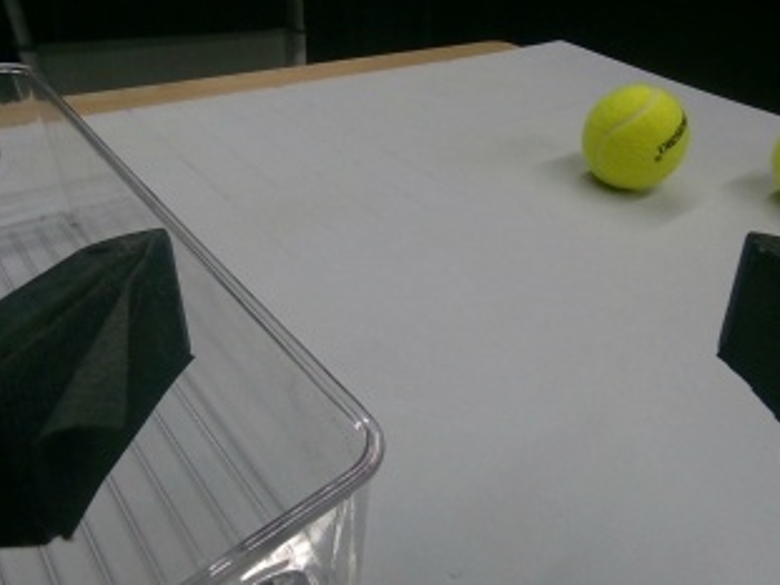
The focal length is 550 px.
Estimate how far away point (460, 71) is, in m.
0.552
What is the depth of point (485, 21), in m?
1.236
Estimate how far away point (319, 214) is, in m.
0.304
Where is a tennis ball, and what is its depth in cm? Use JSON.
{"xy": [638, 131], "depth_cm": 33.1}
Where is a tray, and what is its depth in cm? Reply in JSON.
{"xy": [231, 500], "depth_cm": 16.5}
